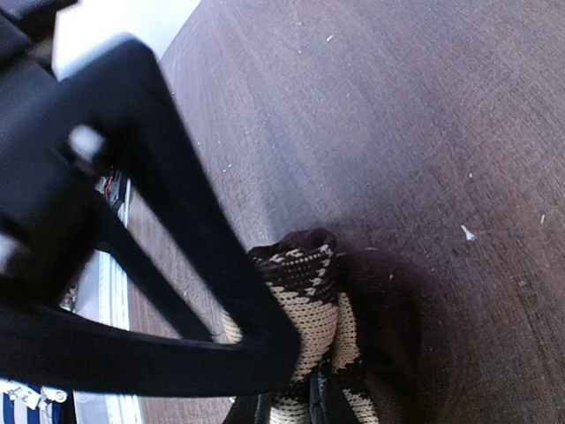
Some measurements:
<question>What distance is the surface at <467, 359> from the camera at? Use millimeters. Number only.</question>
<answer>67</answer>
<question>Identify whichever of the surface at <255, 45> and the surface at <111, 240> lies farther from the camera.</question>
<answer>surface at <255, 45></answer>
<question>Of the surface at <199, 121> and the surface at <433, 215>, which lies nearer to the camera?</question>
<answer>surface at <433, 215></answer>
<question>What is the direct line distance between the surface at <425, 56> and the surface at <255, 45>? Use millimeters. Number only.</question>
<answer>138</answer>
